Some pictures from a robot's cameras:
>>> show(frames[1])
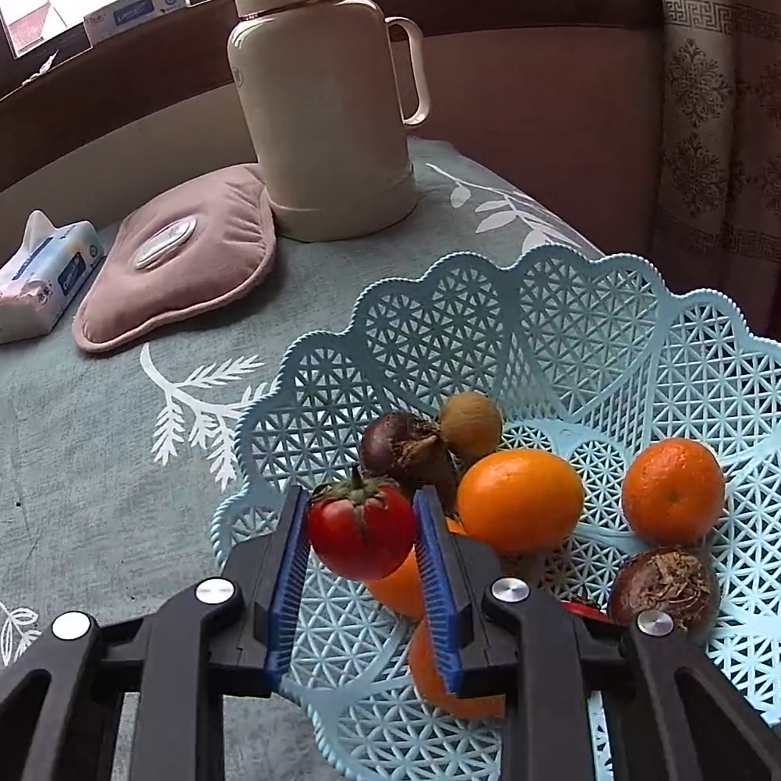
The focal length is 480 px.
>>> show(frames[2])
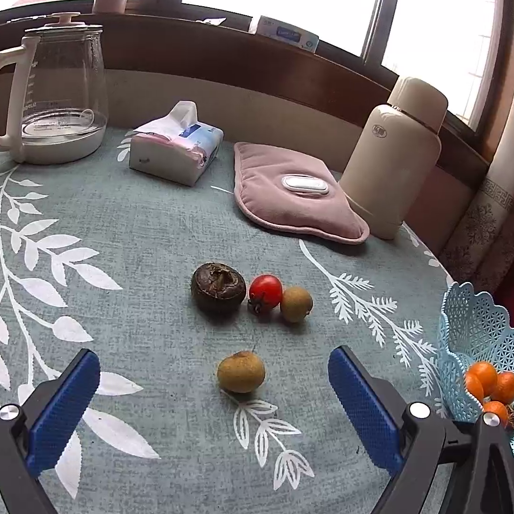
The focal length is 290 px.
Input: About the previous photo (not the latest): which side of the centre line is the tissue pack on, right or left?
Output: Left.
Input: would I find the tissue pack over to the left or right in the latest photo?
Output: Left.
